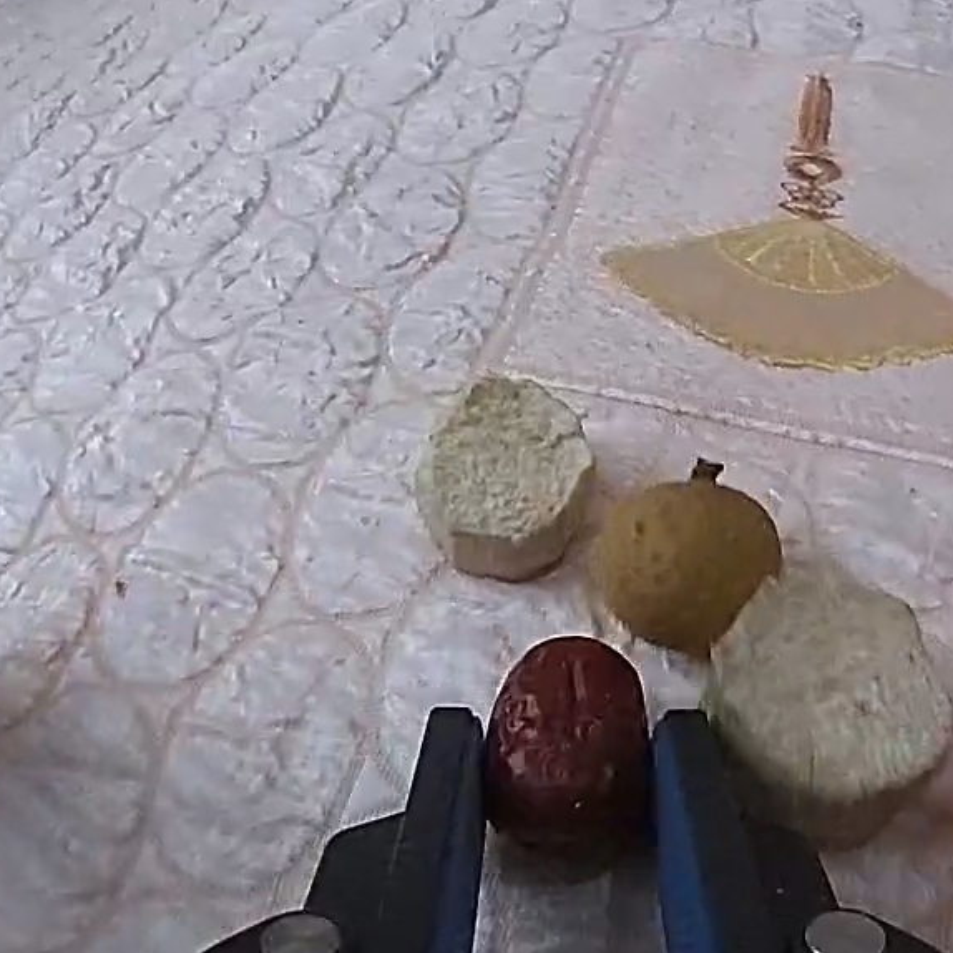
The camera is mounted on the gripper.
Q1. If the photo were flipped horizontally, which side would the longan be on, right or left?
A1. left

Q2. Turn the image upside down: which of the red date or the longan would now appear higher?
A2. the red date

